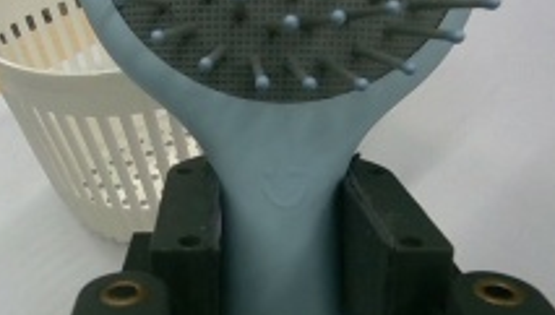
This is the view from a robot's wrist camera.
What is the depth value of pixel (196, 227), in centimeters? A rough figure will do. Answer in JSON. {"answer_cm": 8}
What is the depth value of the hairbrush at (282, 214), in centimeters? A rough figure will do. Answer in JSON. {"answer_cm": 9}
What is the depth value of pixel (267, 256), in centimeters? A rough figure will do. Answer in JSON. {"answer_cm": 9}
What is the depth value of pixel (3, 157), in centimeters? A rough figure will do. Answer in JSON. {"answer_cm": 30}
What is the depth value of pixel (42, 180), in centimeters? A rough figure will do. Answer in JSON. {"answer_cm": 29}
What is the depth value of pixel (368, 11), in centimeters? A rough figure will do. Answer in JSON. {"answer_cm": 9}
